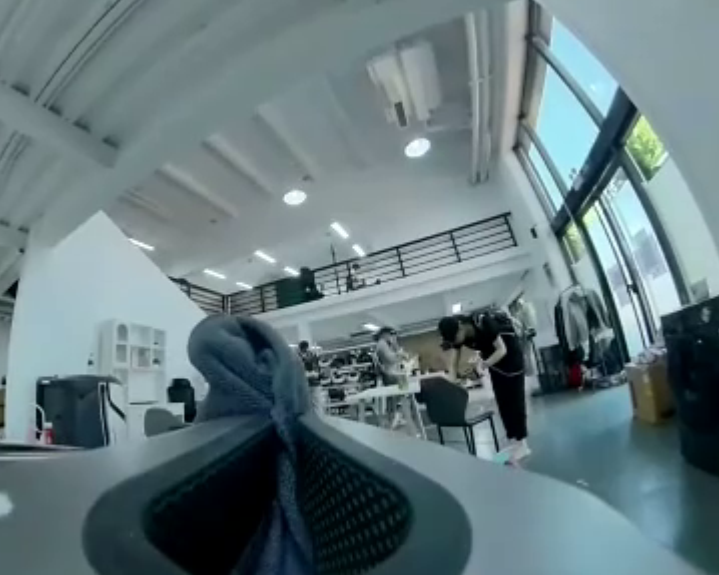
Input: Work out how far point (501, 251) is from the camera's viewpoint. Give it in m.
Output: 6.24
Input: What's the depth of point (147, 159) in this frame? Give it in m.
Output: 1.56
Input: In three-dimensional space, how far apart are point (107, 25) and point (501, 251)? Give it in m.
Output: 6.83
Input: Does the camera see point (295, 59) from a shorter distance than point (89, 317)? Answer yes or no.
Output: Yes
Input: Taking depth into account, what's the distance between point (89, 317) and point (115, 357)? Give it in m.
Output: 0.69
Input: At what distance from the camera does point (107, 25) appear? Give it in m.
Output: 0.85
